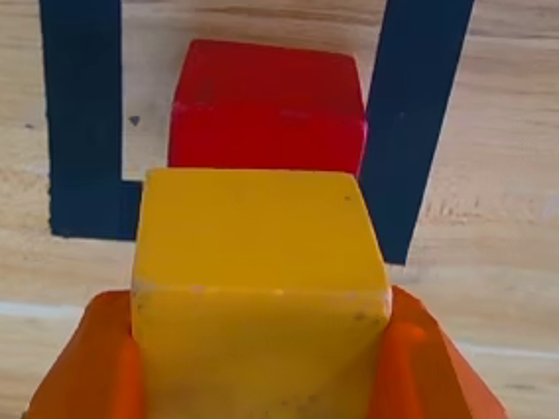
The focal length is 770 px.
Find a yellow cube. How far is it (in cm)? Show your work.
Pixel: (260, 282)
Opposite edges: (133, 316), (387, 323)
Size in the image = sqrt((387 - 133)**2 + (323 - 316)**2) = 254 px
Actual size ~ 4.1 cm
Depth = focal length * actual size / size in the image = 770 * 4.1 / 254 = 12.4 cm
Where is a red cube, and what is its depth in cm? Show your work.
Pixel: (254, 105)
Opposite edges: (174, 102), (363, 110)
Size in the image = sqrt((363 - 174)**2 + (110 - 102)**2) = 189 px
Actual size ~ 3.9 cm
Depth = focal length * actual size / size in the image = 770 * 3.9 / 189 = 15.9 cm
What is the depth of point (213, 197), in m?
0.14
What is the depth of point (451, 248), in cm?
21.7
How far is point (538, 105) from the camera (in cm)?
19.1
